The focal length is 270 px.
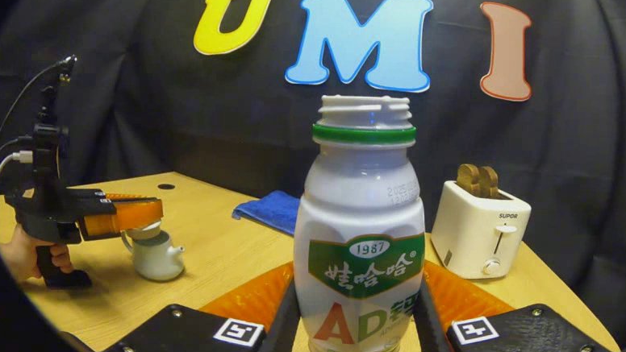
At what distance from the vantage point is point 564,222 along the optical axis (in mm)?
431

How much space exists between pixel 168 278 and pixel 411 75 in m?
0.645

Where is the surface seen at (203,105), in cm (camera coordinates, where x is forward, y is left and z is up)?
(73.4, 35.2, 23.9)

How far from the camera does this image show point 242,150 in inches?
28.57

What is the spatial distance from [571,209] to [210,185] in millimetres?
1085

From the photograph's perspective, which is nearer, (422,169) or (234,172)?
(422,169)

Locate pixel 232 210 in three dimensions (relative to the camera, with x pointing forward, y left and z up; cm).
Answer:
(63.9, 20.7, -10.3)

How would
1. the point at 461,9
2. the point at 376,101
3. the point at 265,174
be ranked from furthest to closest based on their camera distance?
the point at 265,174 > the point at 461,9 > the point at 376,101

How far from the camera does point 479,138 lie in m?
0.506

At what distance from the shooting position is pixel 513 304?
0.266m

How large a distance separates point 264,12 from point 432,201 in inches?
29.94

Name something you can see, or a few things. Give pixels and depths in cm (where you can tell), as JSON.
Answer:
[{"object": "table", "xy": [224, 256], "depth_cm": 41.8}, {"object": "uncapped water bottle", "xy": [360, 232]}, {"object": "white teapot", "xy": [156, 254], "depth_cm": 28.4}]

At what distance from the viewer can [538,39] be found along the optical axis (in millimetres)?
383

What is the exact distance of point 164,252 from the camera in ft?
0.970

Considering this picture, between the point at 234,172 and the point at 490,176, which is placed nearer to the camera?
the point at 490,176

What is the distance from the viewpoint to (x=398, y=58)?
51.7cm

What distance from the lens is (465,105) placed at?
498 mm

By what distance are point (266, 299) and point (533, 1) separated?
0.903m
